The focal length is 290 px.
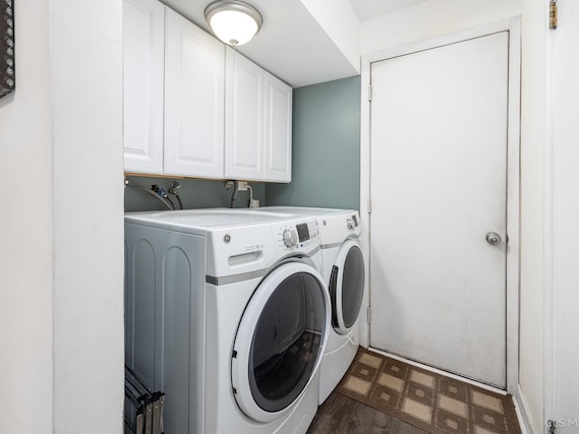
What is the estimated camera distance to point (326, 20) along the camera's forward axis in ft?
5.19

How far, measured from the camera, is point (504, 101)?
172 centimetres

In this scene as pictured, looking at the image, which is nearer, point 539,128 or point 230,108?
point 539,128

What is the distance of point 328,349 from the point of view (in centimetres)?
156

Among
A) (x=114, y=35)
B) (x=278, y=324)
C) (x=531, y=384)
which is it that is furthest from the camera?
(x=531, y=384)

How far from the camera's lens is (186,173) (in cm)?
149

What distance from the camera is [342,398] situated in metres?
1.64

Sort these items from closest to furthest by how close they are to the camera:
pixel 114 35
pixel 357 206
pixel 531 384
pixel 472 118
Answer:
pixel 114 35, pixel 531 384, pixel 472 118, pixel 357 206

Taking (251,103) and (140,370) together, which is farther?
(251,103)

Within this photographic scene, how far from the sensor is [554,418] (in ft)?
3.78

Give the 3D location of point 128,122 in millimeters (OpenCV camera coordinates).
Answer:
(-693, -407, 1218)

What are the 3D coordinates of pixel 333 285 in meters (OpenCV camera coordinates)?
(0.23, 0.36, 1.53)

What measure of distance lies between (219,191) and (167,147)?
0.78 metres

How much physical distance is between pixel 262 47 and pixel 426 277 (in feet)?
5.98

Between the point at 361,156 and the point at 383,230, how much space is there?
22.1 inches

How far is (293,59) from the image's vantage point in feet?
6.20

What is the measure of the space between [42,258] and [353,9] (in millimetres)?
2233

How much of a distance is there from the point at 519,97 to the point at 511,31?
0.39 m

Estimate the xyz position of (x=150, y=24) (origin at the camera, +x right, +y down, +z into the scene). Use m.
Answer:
(-0.63, -0.87, 1.28)

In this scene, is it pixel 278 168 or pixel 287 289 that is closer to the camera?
pixel 287 289

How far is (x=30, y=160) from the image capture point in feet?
2.09

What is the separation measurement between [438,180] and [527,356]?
106 cm

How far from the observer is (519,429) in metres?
1.46
